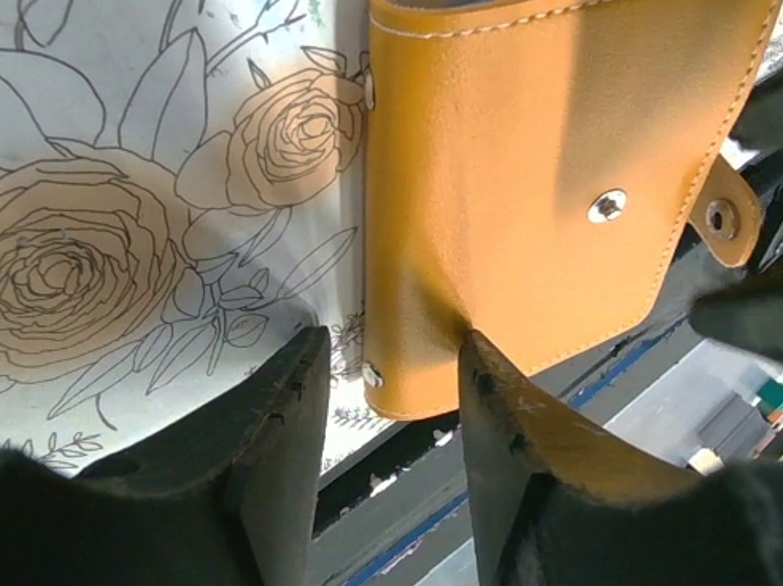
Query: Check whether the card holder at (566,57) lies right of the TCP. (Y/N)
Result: Y
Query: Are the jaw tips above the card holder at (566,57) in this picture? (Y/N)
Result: N
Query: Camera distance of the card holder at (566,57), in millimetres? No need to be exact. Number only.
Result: 107
